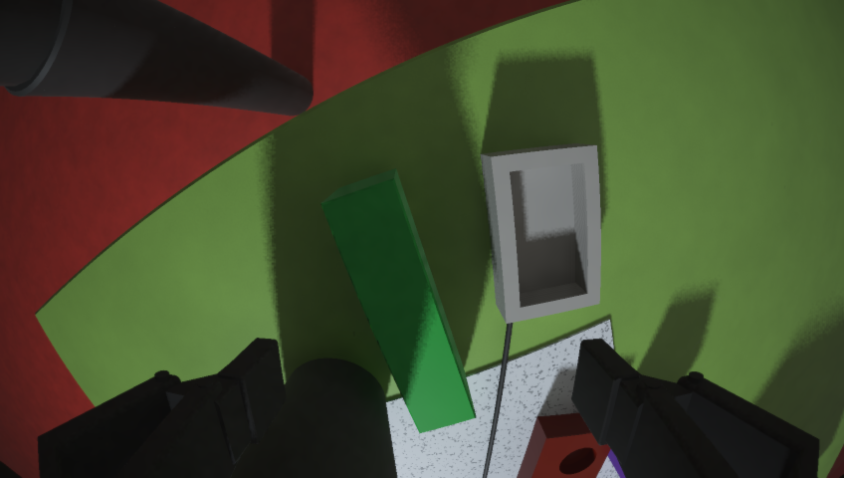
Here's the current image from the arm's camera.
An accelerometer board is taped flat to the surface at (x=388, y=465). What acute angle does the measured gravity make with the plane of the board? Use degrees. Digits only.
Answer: 8
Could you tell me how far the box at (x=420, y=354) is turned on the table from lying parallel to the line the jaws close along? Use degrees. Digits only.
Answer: 72
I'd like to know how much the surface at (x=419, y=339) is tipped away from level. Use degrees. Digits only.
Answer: 0
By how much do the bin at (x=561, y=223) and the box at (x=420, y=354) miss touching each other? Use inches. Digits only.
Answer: 1.0
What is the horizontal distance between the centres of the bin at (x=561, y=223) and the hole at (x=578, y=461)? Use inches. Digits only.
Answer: 6.2
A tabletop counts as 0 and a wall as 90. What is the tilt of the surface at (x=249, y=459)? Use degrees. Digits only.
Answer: 83
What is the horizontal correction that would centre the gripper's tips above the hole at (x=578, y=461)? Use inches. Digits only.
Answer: 6.2
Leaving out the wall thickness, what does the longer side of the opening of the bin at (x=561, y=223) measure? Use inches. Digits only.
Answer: 2.5
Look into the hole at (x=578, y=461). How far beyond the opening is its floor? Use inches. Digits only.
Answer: 0.4
